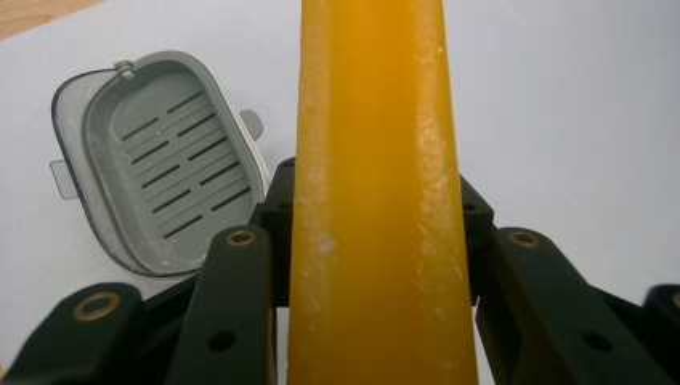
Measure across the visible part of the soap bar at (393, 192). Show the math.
True size ≈ 3.7 cm
Edges: (294, 192), (461, 192)
Size in pixels = 461 - 294 = 167 px
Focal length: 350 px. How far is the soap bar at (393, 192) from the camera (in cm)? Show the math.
Distance from the camera = focal length · true size / size in pixels = 350 · 3.7 / 167 = 7.8 cm
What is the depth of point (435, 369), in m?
0.066
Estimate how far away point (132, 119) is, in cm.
20.3
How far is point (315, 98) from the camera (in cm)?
8.2
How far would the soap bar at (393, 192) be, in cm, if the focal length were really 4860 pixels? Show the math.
Distance from the camera = focal length · true size / size in pixels = 4860 · 3.7 / 167 = 107.7 cm
